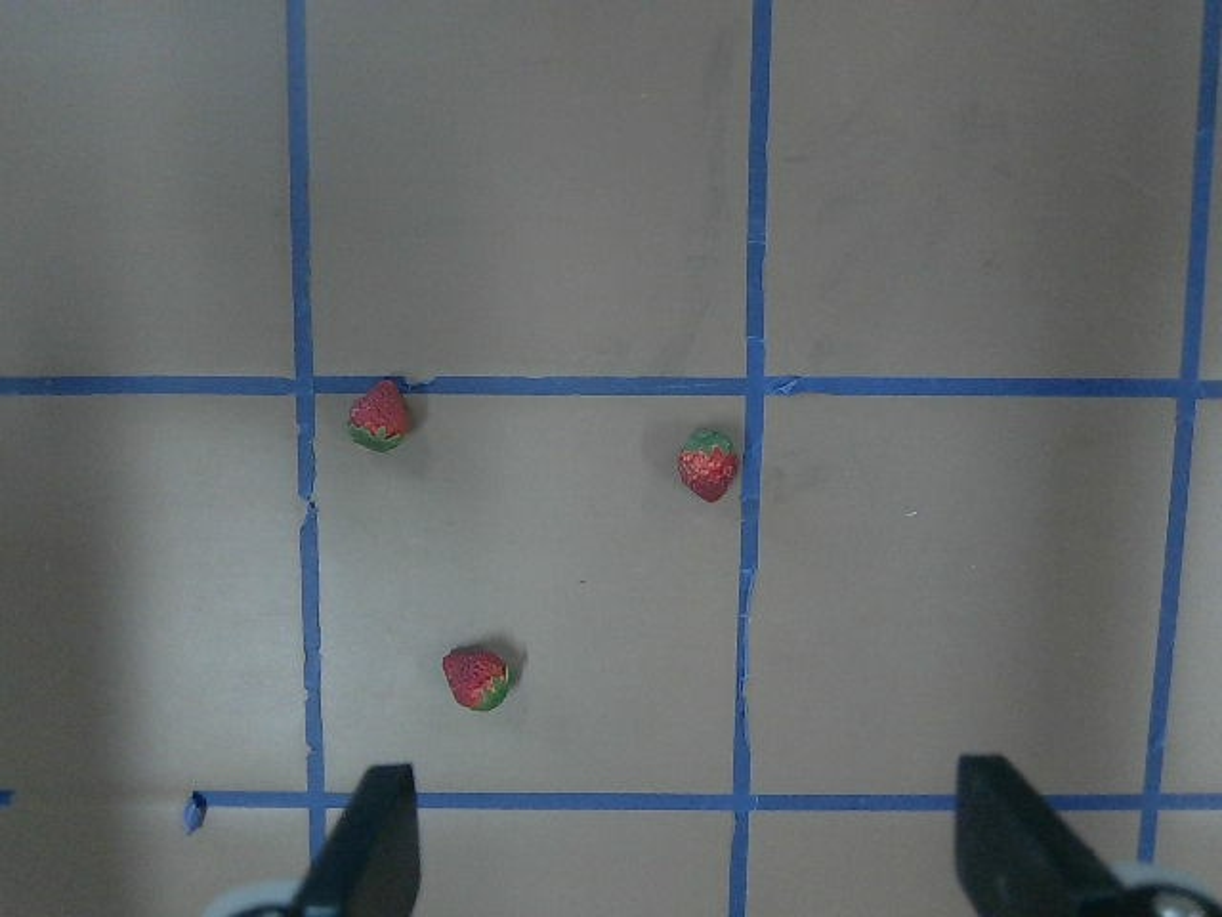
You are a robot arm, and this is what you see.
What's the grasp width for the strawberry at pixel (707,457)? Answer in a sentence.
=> The strawberry at pixel (707,457) is approximately 3 centimeters in width.
